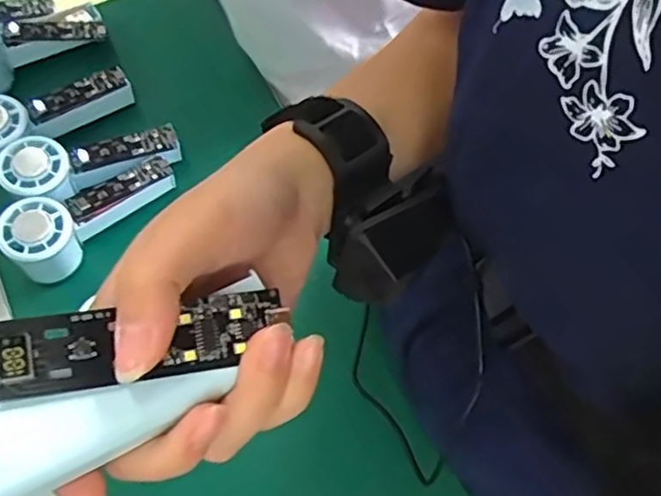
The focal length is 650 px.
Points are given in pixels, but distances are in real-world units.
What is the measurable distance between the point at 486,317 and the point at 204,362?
6.83 inches

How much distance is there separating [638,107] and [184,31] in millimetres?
564

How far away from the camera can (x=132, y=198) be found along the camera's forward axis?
0.556 meters

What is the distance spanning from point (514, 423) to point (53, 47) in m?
0.533

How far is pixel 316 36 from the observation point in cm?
50.9

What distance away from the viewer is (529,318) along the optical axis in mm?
272

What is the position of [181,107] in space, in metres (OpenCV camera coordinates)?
(-0.146, -0.137, 0.637)

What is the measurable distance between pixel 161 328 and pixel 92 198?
1.260ft

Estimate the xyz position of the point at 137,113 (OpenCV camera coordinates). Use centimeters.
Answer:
(-18.5, -12.9, 62.2)

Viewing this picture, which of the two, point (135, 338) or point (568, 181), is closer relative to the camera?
point (135, 338)

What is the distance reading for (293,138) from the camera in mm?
266

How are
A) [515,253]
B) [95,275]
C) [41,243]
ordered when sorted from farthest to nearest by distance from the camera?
[95,275]
[41,243]
[515,253]

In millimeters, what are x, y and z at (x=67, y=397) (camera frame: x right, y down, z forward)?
(-76, 43, 187)

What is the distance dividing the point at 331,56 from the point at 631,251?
0.381 m

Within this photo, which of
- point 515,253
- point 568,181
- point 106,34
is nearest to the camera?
point 568,181

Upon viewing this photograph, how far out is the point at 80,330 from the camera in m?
0.192

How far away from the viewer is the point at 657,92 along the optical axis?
0.179 m

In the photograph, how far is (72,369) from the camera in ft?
0.620

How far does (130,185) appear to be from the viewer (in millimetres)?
549

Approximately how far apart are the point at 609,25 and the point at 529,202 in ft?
0.240

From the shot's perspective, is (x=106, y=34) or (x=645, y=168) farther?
(x=106, y=34)

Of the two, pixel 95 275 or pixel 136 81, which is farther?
pixel 136 81

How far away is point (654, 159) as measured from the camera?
0.610 ft
